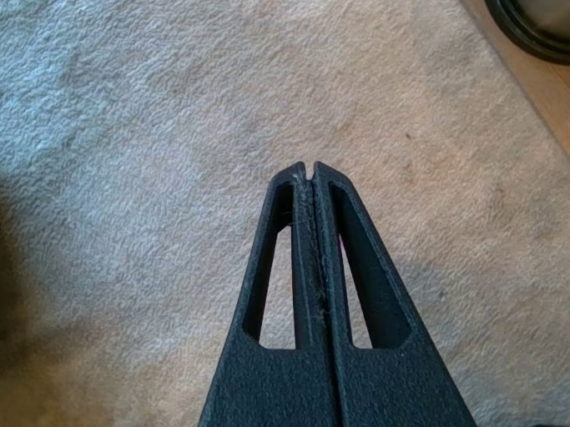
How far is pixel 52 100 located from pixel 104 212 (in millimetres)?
148

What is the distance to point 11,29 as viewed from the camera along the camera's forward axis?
25.02 inches

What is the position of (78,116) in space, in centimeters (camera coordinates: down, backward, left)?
(-11.5, -63.7, 24.6)

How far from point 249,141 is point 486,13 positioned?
32.6cm

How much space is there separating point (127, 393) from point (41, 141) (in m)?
0.314

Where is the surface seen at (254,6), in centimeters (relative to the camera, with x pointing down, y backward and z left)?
(-24.7, -65.0, 3.7)

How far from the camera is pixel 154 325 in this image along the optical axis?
63.5 cm

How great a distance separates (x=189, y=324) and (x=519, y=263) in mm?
397

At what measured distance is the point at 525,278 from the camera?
2.164ft

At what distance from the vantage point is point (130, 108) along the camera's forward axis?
640 mm

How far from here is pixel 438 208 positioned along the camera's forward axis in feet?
2.153

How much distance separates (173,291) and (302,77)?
29.5cm

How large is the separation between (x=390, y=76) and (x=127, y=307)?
414 mm

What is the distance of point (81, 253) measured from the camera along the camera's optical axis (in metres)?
0.633

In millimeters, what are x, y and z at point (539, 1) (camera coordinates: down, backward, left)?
(-236, -616, -282)

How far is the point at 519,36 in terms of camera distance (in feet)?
2.146

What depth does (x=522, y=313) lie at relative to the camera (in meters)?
0.658

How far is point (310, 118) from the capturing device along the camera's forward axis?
2.135 ft
